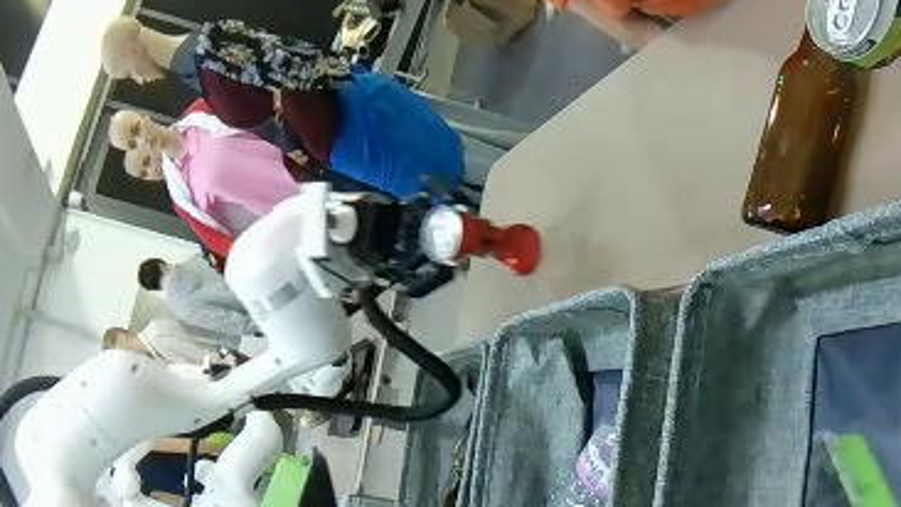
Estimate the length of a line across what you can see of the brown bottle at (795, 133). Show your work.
Real size ≈ 5.4 cm
Edge pixels: (766, 125), (844, 147)
Size in the image = √((844 - 766)² + (147 - 125)²) = 81 px
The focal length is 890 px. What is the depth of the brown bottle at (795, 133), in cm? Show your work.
Depth = focal length · real size / size in the image = 890 · 5.4 / 81 = 59.3 cm
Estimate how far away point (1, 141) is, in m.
4.04
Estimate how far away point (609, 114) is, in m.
0.98
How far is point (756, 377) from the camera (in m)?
0.55
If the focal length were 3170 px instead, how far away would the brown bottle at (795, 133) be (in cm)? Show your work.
Depth = focal length · real size / size in the image = 3170 · 5.4 / 81 = 211.3 cm
